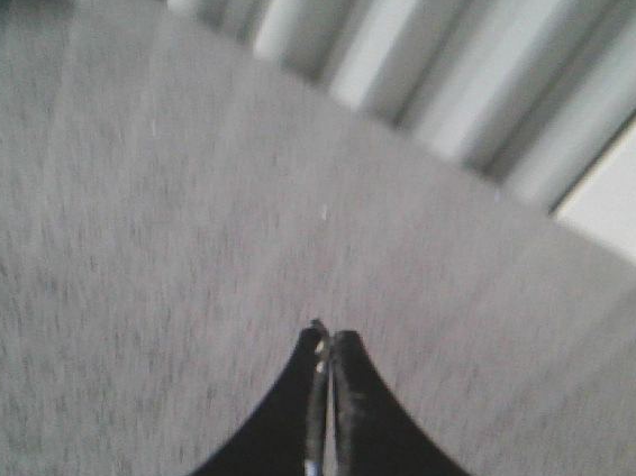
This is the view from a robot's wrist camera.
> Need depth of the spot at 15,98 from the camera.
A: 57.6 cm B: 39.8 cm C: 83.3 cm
B
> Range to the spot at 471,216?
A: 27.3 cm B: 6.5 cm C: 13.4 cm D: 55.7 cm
D
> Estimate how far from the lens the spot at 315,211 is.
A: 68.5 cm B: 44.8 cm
B
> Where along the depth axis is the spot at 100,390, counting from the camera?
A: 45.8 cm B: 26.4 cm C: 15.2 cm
B
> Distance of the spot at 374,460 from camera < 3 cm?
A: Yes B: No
B
